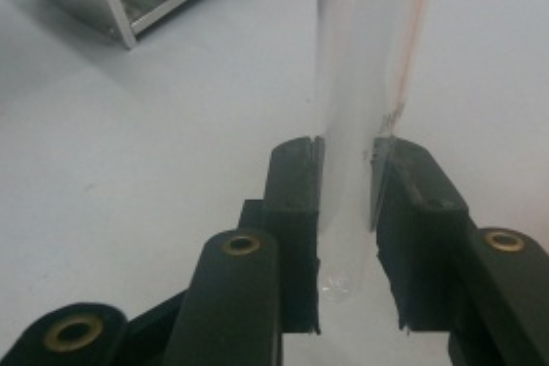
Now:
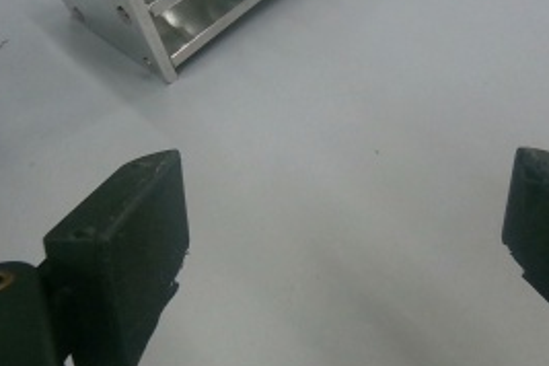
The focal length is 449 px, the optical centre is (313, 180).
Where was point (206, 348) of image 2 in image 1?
[157, 247]
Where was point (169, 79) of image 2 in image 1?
[130, 45]
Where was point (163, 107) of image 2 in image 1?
[123, 68]
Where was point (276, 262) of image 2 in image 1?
[218, 183]
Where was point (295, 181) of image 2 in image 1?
[237, 124]
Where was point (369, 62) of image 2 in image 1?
[304, 35]
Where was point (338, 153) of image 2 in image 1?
[274, 102]
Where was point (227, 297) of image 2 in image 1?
[175, 210]
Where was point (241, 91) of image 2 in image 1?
[193, 56]
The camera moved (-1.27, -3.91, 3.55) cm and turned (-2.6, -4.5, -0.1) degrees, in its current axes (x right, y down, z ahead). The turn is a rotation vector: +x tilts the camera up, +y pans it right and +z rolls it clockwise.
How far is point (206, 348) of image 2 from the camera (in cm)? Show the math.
Match in image 1: (157, 247)
Lens distortion: small
Corrected for the turn = (157, 247) rotated by (2.6, 4.5, 0.1) degrees = (196, 225)
Parallax in y = 225 - 348 = -123 px
Pixels from centre = 225 - 180 = 45 px
Depth = (focal length * move down - pixels from centre * move ahead) / parallax = (449 * (-3.91) - 45 * 3.55) / (-123) = (-1755.59 - 159.75) / (-123) = -1915.34 / (-123) = 15.6 cm
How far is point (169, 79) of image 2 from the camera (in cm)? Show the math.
Match in image 1: (130, 45)
Lens distortion: small
Corrected for the turn = (130, 45) rotated by (2.6, 4.5, 0.1) degrees = (168, 26)
Parallax in y = 26 - 79 = -53 px
Pixels from centre = 26 - 180 = -154 px
Depth = (focal length * move down - pixels from centre * move ahead) / parallax = (449 * (-3.91) - (-154) * 3.55) / (-53) = (-1755.59 - (-546.7)) / (-53) = -1208.89 / (-53) = 22.8 cm
